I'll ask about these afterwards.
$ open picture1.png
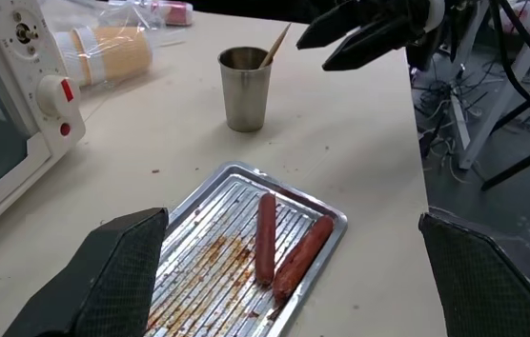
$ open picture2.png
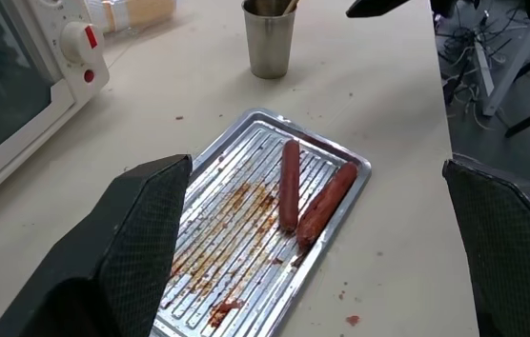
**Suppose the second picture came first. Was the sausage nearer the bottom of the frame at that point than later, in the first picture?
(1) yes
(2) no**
2

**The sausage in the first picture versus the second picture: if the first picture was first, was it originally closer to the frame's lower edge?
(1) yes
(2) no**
1

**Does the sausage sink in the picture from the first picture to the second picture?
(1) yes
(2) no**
2

